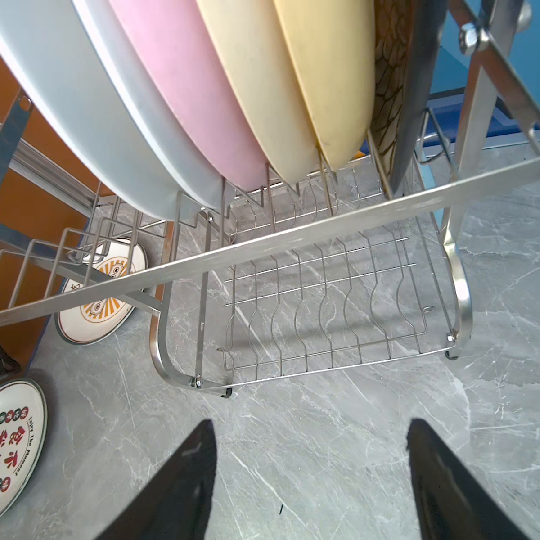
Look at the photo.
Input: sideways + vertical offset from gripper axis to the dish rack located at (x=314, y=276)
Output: Right 1.0 cm, down 14.5 cm.
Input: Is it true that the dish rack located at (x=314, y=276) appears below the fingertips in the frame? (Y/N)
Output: N.
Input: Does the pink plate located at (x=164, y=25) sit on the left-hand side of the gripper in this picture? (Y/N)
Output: Y.
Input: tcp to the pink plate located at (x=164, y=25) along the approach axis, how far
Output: Approx. 3.7 cm.
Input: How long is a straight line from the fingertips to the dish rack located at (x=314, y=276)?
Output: Approx. 38.0 cm.
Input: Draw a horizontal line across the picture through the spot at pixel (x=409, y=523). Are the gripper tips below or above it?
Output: Above.
